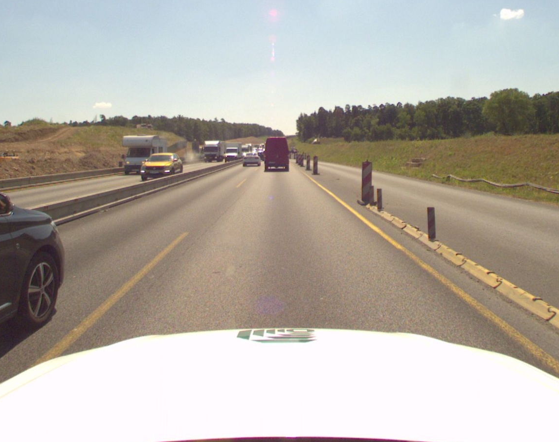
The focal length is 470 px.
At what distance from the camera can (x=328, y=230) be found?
9.29 metres

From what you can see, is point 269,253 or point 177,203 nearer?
point 269,253

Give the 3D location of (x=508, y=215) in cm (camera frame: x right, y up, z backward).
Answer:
(524, 15, -1112)

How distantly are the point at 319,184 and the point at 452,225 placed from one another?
484 inches

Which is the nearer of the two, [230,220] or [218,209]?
[230,220]

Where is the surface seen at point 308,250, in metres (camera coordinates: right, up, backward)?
(0.42, -0.43, -7.44)

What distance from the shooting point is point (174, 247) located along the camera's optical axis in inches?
309

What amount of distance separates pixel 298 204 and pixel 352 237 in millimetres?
5400

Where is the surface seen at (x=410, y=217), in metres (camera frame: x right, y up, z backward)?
(3.00, 0.12, -11.15)

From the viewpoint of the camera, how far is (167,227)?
32.2 feet

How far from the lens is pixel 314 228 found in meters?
9.47

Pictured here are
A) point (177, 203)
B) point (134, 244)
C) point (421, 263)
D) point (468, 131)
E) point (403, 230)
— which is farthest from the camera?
point (468, 131)

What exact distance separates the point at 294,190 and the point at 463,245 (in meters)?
11.6

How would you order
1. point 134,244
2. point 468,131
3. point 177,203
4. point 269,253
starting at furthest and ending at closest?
point 468,131 → point 177,203 → point 134,244 → point 269,253

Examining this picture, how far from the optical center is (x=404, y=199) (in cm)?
1499

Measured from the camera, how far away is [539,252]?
7.18 metres

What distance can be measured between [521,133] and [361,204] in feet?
75.0

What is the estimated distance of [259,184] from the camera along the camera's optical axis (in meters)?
22.6

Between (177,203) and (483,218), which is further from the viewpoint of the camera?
(177,203)

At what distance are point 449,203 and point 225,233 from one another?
24.6 feet

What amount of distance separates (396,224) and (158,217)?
18.3 feet

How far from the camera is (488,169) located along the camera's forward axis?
2607 centimetres

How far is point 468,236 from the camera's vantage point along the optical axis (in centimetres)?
850
